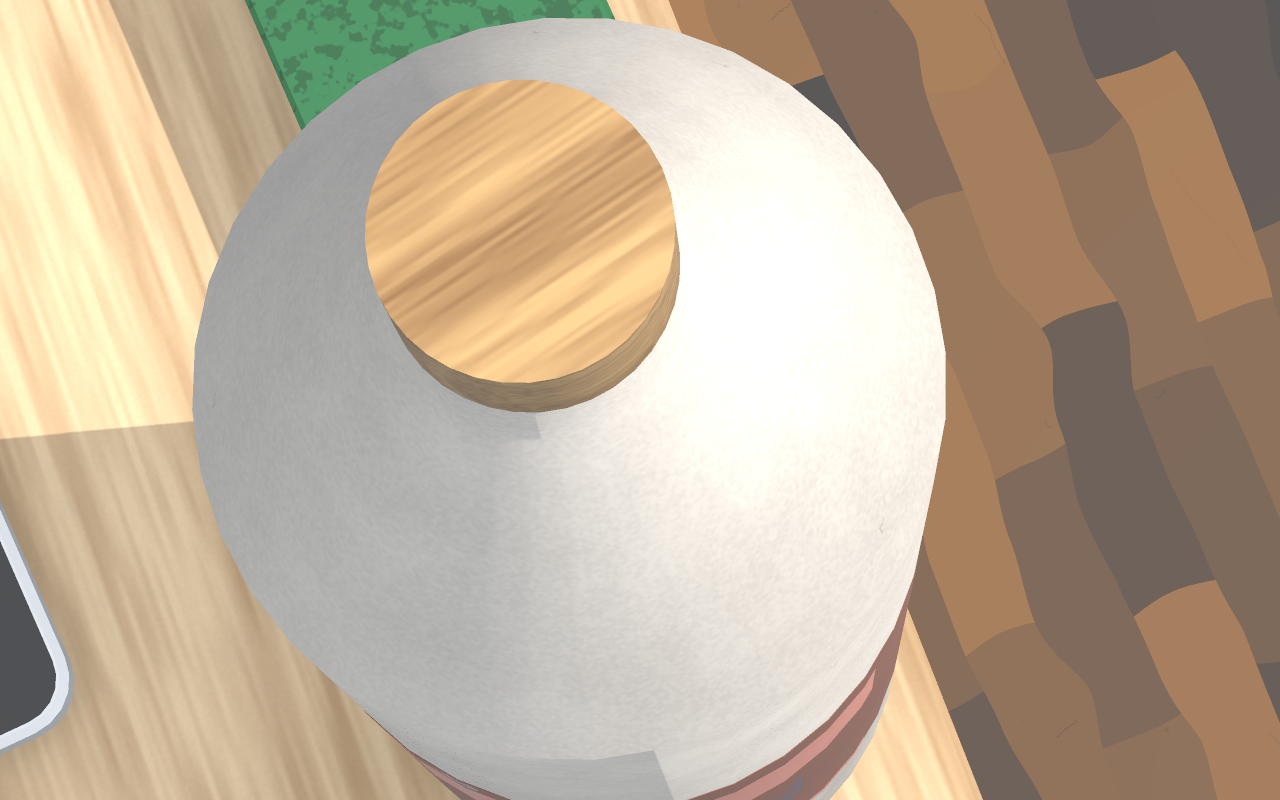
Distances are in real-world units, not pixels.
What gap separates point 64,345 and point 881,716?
0.160 m

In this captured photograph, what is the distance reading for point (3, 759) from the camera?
67.7 cm

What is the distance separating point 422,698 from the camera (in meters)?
0.436

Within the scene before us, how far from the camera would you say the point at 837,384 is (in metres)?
0.423

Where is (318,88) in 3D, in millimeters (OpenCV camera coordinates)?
(-55, -53, 655)

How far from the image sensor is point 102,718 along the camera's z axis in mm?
678

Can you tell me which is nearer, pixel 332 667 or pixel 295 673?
pixel 332 667

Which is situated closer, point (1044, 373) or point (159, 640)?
point (159, 640)

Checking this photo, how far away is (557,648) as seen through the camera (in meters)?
0.423

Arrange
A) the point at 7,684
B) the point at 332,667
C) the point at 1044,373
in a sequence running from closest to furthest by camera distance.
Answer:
1. the point at 332,667
2. the point at 7,684
3. the point at 1044,373

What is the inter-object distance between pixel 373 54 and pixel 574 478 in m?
0.268

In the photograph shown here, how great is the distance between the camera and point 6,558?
67.5cm

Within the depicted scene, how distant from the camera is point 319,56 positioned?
65.6 centimetres

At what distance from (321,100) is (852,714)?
0.537 feet

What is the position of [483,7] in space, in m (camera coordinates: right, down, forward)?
(-0.027, -0.067, 0.656)

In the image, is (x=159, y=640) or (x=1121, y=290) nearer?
(x=159, y=640)

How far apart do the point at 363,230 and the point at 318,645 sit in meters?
0.057

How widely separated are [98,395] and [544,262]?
33.0 centimetres

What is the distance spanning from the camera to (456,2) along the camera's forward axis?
65.6 centimetres

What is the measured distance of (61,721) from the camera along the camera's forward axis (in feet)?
2.224

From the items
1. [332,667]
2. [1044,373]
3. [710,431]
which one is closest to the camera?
[710,431]

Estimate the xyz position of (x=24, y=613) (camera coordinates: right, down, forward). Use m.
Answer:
(-0.108, 0.037, 0.673)

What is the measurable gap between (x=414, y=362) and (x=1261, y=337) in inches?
41.57
